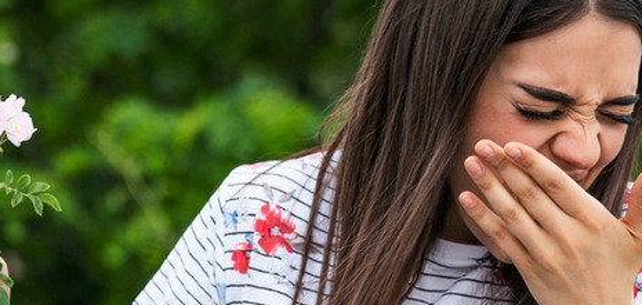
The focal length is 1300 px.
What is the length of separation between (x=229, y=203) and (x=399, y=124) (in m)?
0.22

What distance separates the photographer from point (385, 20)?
1.53 m

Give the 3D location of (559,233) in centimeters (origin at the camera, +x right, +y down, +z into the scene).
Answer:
(24, 8, 129)

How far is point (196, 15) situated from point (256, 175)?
2.59 meters

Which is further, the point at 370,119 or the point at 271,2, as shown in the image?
the point at 271,2

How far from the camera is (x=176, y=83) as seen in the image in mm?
4254

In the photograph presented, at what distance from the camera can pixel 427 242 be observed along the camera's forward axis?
58.6 inches

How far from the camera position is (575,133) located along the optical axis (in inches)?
53.8

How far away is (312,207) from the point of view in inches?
61.3

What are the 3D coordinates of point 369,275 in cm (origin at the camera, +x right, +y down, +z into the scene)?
(5, 14, 144)

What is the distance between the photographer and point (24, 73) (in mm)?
4357

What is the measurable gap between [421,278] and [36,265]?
297 centimetres

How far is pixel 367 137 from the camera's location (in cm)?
154

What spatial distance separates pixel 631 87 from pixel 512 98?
14cm

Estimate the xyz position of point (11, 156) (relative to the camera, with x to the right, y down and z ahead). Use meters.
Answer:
(-0.99, 0.01, 4.20)

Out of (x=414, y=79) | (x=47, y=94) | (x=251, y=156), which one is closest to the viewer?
(x=414, y=79)

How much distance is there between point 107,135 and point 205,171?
0.30m

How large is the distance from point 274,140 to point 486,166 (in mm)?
2304

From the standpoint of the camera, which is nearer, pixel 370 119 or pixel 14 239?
pixel 370 119

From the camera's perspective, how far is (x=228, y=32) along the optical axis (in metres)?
4.30

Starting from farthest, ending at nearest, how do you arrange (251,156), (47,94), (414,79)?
(47,94), (251,156), (414,79)

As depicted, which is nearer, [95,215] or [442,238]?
[442,238]

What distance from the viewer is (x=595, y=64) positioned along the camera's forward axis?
4.49ft
